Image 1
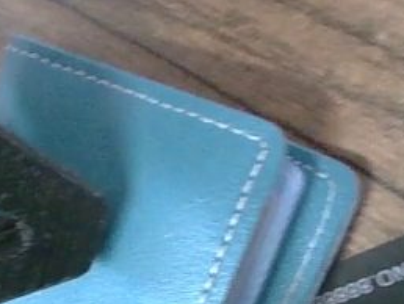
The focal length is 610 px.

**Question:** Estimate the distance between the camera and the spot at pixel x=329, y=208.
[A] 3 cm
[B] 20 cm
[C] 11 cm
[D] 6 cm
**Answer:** C

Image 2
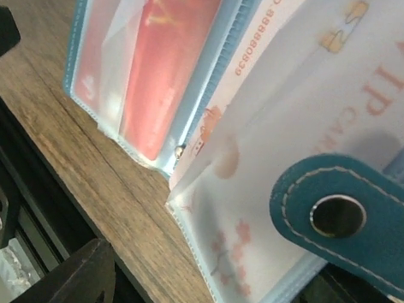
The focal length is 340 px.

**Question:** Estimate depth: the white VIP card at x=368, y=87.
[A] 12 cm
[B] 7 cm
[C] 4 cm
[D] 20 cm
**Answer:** B

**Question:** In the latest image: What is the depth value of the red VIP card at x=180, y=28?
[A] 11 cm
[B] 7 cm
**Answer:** A

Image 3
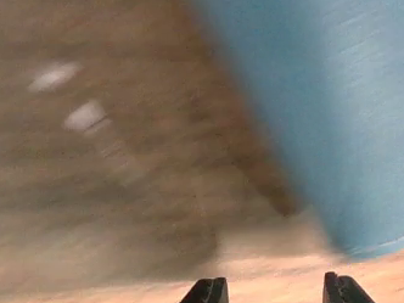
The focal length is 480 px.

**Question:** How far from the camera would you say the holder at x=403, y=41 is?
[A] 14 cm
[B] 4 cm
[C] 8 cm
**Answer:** C

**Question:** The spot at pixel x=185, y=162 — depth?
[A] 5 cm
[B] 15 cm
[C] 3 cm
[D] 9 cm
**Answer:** D

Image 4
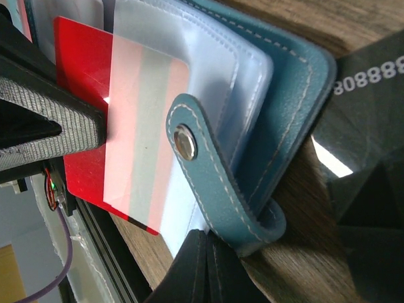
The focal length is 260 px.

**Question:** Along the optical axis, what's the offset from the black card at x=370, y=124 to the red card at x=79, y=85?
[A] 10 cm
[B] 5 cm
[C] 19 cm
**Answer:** B

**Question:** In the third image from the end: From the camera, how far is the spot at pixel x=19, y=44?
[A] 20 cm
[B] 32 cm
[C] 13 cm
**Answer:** A

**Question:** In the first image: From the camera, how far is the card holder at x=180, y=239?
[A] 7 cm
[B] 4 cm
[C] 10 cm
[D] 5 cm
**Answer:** C

